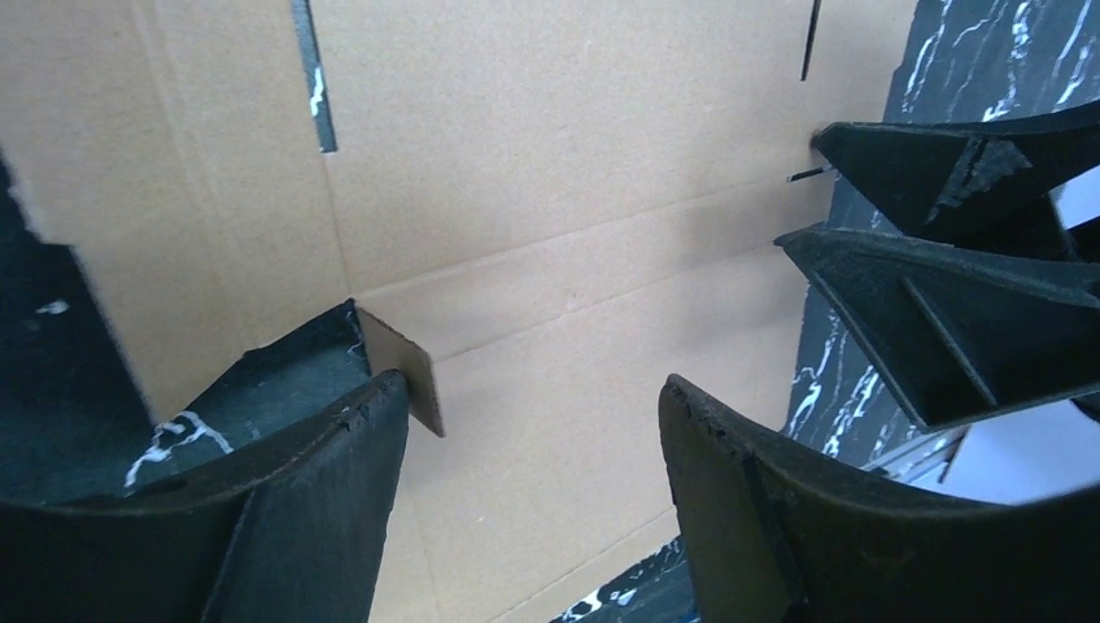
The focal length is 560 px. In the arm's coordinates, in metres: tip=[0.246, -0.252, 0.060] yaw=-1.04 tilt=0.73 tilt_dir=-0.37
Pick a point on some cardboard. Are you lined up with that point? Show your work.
Cardboard: at (544, 208)
Spot straight below the gripper: (455, 323)
Error right in the image ~ 0.034 m
Error up in the image ~ 0.032 m
Image right, in the arm's axes = (cos(yaw), sin(yaw)) = (cos(-1.04), sin(-1.04)) = (0.506, -0.862)
Image up, in the arm's axes = (-sin(yaw), cos(yaw)) = (0.862, 0.506)
Move = error right * image right + error up * image up = 0.034 * (0.506, -0.862) + 0.032 * (0.862, 0.506) = (0.045, -0.013) m
Goal = tip + move = (0.246, -0.252) + (0.045, -0.013) = (0.291, -0.265) m
Length of the move = sqrt(0.045**2 + (-0.013)**2) = 0.047 m
Lined up (within 0.02 m)? 0.047 >= 0.02, so no
